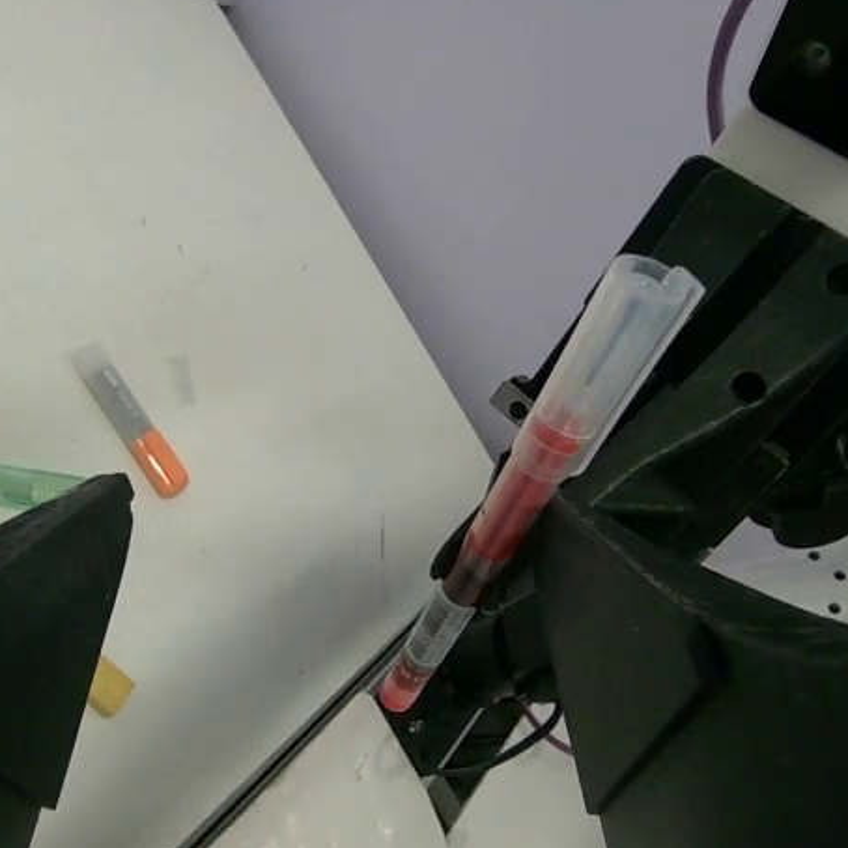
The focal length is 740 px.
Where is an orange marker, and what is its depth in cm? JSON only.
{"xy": [165, 473], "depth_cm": 49.4}
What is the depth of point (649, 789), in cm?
9.0
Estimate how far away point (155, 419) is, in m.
0.525
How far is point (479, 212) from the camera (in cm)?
79.3
